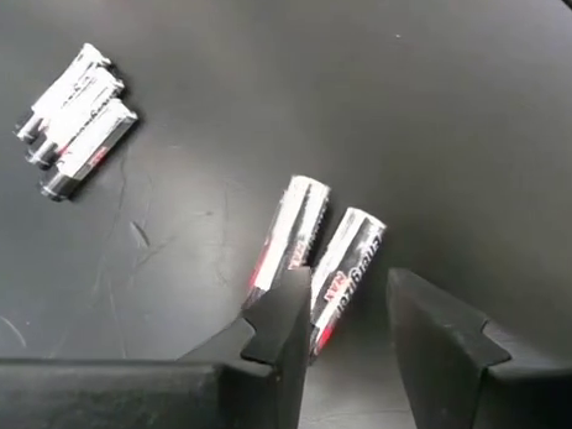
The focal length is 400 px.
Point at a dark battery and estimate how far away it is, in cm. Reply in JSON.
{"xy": [103, 87], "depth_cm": 15.0}
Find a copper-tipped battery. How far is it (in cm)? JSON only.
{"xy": [298, 219], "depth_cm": 13.0}
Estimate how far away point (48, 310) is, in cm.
14.8
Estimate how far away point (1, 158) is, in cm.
15.8
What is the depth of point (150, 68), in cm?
15.2
